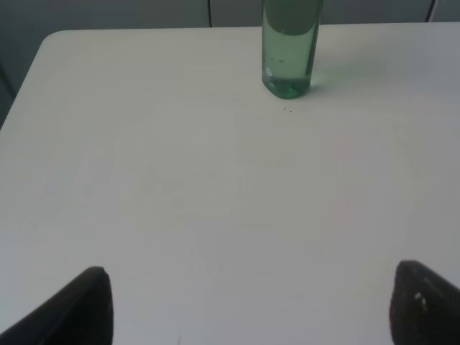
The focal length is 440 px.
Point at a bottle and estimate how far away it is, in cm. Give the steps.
Position in the image: (290, 51)
Opposite edges: (261, 49), (315, 49)
Apparent size = 315 − 261 = 54 px
Actual size ≈ 6.3 cm
Distance = focal length × actual size ÷ apparent size = 440 × 6.3 ÷ 54 = 51.3 cm
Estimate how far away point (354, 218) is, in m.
0.446
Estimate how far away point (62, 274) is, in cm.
41.2
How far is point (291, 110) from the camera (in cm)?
55.3
